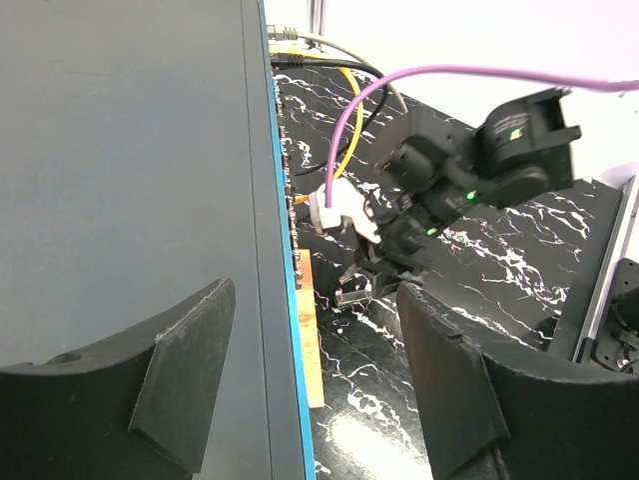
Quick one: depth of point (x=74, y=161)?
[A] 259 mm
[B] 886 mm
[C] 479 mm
A
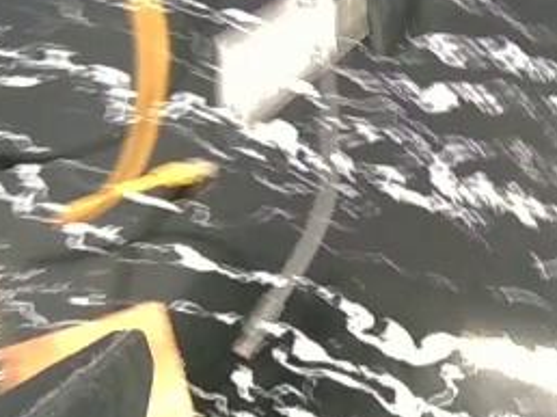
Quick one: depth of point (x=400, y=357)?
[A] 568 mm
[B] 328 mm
A
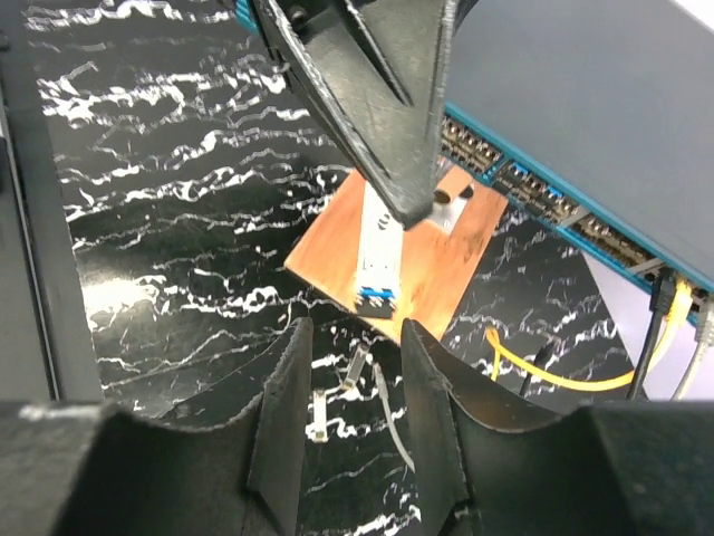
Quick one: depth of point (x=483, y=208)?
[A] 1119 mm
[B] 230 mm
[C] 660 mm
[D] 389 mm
C
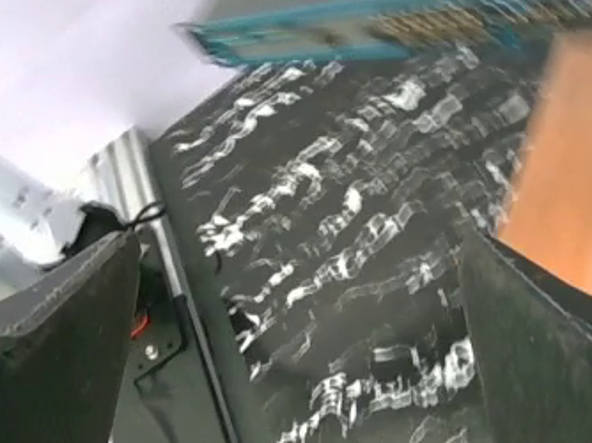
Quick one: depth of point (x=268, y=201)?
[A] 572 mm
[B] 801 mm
B
